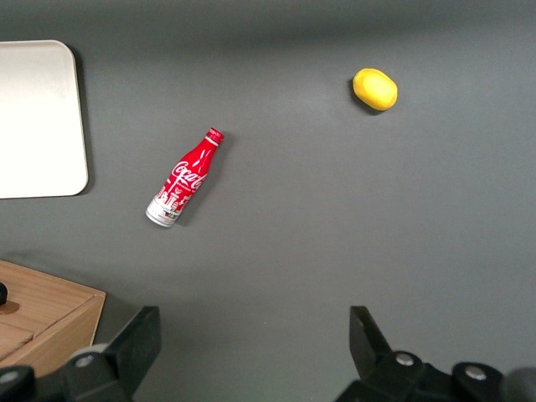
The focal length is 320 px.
(1) Is the Coca-Cola bottle small enough across to fit a 100 millimeters opening?
Solution: Yes.
(2) Please, the length of the Coca-Cola bottle, in mm? Number only.
Solution: 193
(3) Give me the depth of the Coca-Cola bottle. Use mm. Number only.
Solution: 550
